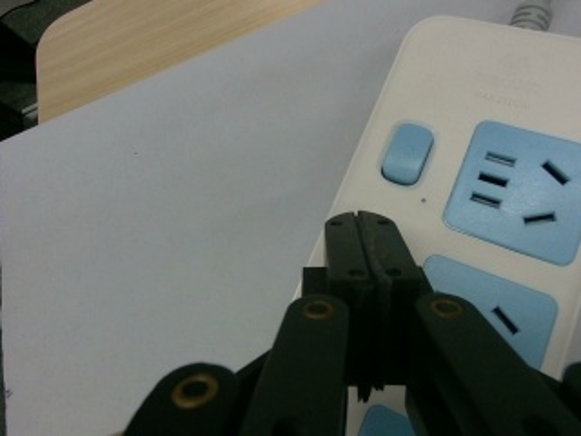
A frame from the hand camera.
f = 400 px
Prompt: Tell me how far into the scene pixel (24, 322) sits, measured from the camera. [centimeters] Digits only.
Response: 18.1

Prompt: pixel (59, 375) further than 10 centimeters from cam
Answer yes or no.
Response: yes

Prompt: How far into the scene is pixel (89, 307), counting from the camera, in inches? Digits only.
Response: 6.8

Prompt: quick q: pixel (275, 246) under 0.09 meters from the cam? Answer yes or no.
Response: no

